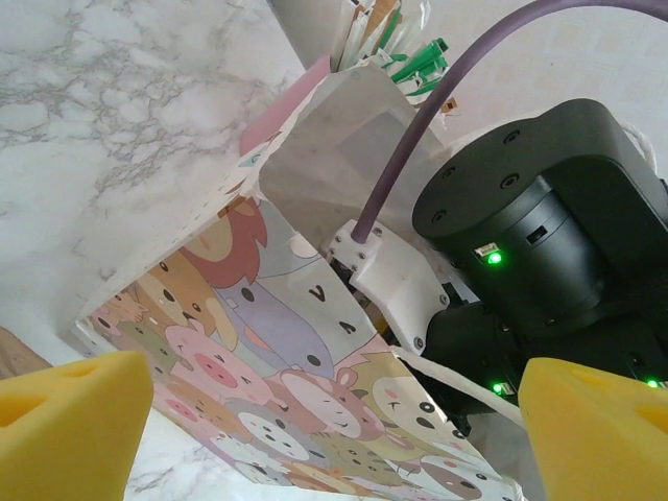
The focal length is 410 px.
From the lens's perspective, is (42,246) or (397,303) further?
(42,246)

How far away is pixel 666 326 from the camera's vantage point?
0.439 ft

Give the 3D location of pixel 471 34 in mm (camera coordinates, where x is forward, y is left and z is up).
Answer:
(549, -188, 289)

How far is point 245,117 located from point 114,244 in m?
0.24

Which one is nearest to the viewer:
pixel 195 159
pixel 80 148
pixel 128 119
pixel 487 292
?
pixel 487 292

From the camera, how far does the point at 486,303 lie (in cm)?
15.5

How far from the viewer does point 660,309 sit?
131 mm

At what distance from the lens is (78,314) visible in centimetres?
30.7

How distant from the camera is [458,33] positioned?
1.826ft

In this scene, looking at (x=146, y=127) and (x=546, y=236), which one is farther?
(x=146, y=127)

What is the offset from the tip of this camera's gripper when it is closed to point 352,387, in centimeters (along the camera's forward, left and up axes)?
(8.0, -0.7, -3.0)

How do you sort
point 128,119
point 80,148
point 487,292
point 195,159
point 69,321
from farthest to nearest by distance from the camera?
point 195,159
point 128,119
point 80,148
point 69,321
point 487,292

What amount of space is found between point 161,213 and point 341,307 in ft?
0.97

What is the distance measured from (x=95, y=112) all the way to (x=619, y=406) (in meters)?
0.43

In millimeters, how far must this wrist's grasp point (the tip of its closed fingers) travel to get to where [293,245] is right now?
51

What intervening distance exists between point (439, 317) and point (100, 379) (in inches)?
6.76

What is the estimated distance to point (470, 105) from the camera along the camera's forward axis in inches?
22.98

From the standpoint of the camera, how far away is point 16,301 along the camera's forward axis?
11.36 inches

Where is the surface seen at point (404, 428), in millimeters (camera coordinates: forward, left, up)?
(176, -31, -78)

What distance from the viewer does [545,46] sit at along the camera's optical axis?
50.8 centimetres

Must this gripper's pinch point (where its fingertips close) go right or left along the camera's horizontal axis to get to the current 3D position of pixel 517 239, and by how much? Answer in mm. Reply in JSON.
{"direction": "right", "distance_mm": 56}

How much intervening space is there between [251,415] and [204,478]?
0.14 m

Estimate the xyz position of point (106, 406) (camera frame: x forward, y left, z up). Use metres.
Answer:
(0.079, 0.044, -0.031)

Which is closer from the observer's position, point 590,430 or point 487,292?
point 590,430

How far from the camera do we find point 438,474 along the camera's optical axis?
0.19 metres

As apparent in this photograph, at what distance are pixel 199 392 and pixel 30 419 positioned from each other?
0.681ft

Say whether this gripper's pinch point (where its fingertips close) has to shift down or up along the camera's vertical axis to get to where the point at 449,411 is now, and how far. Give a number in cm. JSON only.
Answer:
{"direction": "down", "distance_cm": 5.4}
